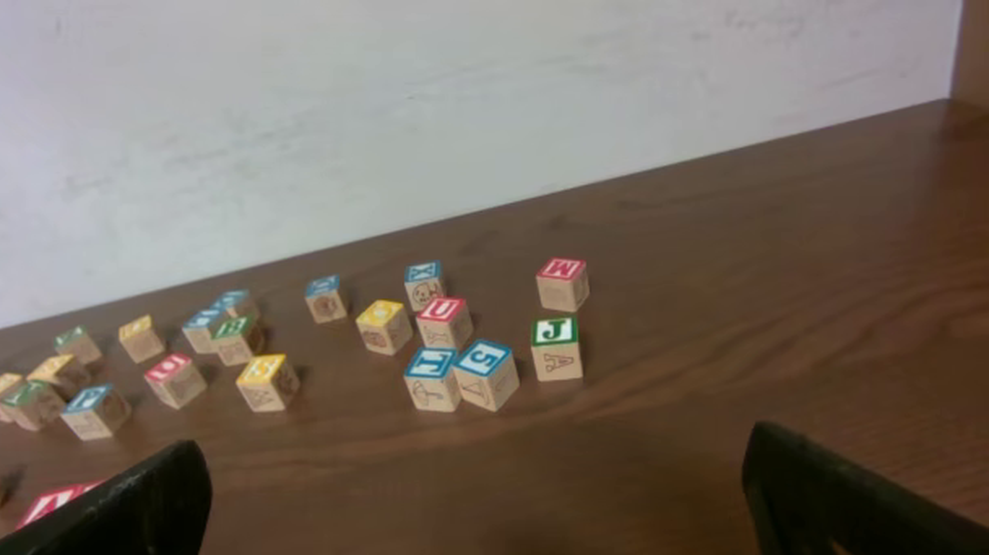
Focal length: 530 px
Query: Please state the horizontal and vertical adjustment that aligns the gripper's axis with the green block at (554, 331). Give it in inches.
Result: right 2.3, down 3.9
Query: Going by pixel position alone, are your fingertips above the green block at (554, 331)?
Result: no
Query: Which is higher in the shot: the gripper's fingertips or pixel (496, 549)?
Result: the gripper's fingertips
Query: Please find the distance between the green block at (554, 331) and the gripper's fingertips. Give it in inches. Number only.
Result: 10.3
